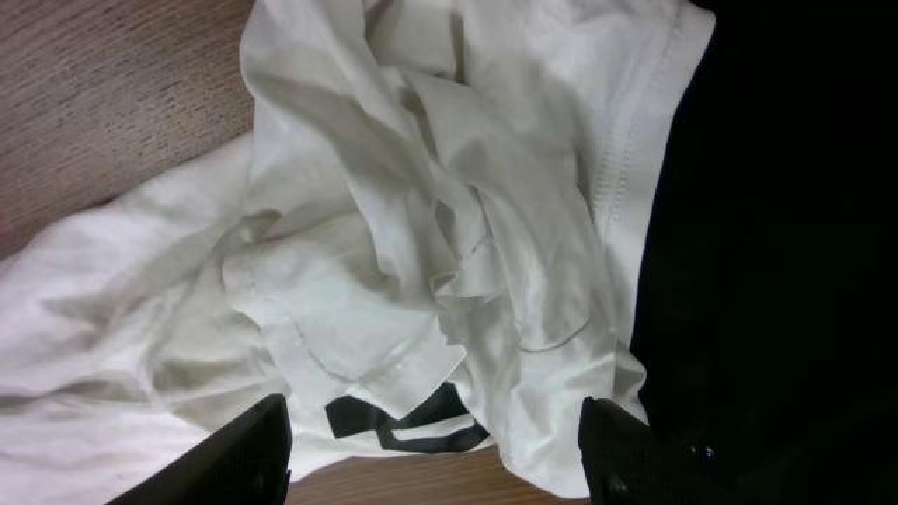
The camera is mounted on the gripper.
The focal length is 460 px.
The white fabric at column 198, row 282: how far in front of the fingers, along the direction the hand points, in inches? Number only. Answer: 4.0
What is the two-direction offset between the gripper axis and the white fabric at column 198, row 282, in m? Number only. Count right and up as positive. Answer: (-0.109, -0.024)
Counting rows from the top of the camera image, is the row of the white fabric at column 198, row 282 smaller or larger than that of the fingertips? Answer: smaller
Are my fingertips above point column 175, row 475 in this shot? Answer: yes
